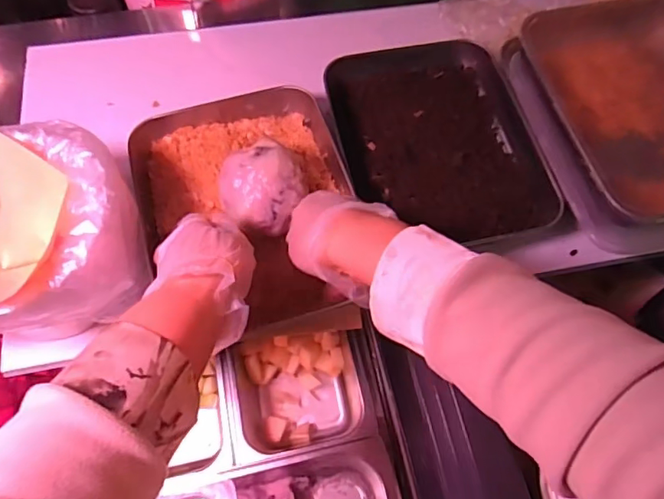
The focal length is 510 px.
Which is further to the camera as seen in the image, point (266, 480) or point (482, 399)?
point (266, 480)

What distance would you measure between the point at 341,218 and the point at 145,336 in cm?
14.2

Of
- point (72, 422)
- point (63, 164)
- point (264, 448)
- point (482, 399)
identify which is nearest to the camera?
point (72, 422)

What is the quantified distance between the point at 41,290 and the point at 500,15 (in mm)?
567

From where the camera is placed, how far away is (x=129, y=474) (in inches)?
10.00

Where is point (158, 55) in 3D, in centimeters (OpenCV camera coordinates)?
(-22.3, -25.1, 67.3)

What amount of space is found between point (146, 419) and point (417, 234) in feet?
0.60

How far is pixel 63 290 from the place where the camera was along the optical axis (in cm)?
38.5

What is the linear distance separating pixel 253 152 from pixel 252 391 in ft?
1.12

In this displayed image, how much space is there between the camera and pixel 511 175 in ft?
1.70

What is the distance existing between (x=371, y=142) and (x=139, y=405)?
0.38 meters

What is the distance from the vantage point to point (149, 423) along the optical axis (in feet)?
0.88

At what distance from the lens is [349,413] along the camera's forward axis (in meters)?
0.69

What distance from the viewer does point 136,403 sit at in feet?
0.88

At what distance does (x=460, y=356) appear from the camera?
10.95 inches

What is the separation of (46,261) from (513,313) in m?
0.33

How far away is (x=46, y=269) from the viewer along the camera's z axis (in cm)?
38.3

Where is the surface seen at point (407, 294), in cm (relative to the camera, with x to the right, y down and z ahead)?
(4.4, 2.6, 29.7)

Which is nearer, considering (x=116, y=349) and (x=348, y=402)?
(x=116, y=349)

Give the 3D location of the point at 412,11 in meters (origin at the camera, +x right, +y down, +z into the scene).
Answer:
(0.099, -0.291, 0.624)

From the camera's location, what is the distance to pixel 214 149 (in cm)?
53.8

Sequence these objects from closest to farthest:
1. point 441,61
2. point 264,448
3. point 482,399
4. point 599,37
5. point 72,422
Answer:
point 72,422, point 482,399, point 599,37, point 441,61, point 264,448

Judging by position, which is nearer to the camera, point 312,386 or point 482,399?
point 482,399
